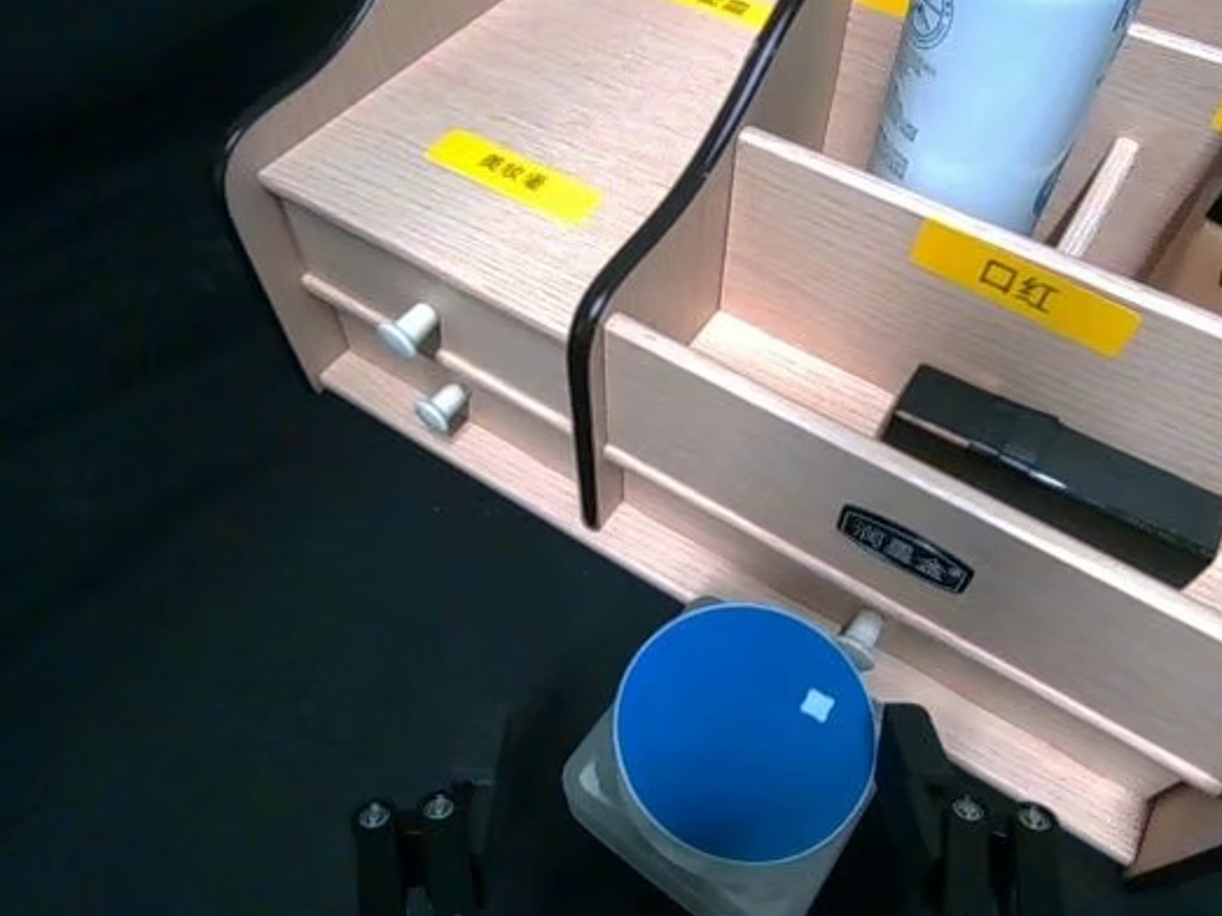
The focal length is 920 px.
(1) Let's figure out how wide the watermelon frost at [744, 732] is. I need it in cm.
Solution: 5.3 centimetres
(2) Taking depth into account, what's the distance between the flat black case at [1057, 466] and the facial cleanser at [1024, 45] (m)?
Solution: 0.092 metres
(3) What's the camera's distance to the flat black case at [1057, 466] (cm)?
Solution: 21.2 centimetres
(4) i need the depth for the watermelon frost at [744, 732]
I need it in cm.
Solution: 18.6 centimetres
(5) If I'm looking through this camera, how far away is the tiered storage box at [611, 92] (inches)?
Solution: 10.3 inches
